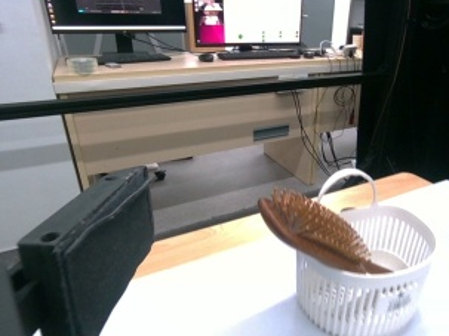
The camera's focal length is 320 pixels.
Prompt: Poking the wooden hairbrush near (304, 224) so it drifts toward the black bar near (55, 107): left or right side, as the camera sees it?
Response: right

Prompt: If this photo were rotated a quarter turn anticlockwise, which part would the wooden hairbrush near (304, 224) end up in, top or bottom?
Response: top

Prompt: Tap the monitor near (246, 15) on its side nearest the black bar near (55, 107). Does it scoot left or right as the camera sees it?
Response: right

